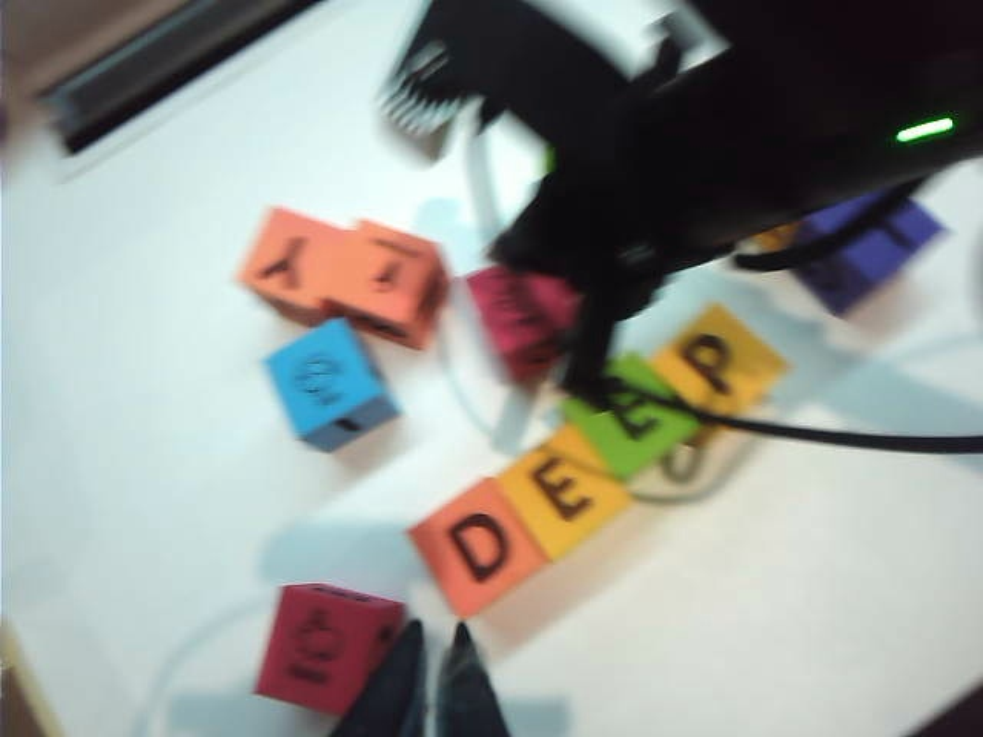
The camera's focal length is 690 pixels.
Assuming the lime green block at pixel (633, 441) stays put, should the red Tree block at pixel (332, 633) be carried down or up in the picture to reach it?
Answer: Up.
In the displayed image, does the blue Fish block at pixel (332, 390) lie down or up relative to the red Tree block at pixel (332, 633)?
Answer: Up.
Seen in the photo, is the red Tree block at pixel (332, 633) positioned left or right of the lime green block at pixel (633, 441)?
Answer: Left.
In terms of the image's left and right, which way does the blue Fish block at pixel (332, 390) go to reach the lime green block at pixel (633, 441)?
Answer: Right.
